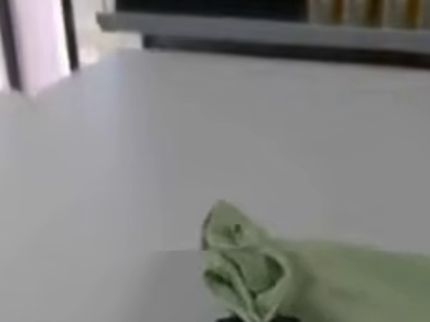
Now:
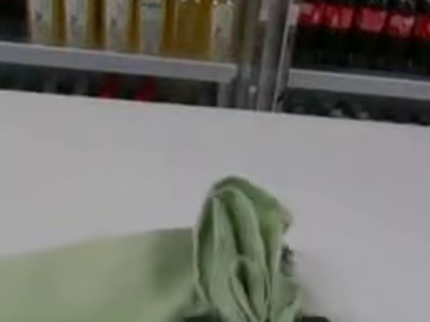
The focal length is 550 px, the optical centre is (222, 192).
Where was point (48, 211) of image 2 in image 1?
[400, 174]
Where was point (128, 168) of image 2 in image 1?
out of view
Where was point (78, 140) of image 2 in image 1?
[405, 109]
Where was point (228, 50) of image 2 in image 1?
out of view
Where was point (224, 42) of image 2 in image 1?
out of view
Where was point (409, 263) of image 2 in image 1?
out of view
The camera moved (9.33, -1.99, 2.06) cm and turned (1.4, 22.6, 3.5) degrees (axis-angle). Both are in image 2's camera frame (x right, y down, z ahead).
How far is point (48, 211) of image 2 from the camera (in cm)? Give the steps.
Same point in image 1: (400, 174)
Lens distortion: small
Corrected for the turn = (400, 174) rotated by (-1.4, -22.6, -3.5) degrees = (176, 184)
Shift in x = 176 - 48 = 128 px
Pixels from centre = 176 - 222 = -46 px
Depth = (focal length * move right - pixels from centre * move ahead) / shift = (550 * 9.33 - (-46) * 2.06) / 128 = (5131.5 - (-94.76)) / 128 = 5226.26 / 128 = 40.8 cm
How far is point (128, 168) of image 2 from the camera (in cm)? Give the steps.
Same point in image 1: out of view, so can't triangulate
Depth by eye: about 48.1 cm
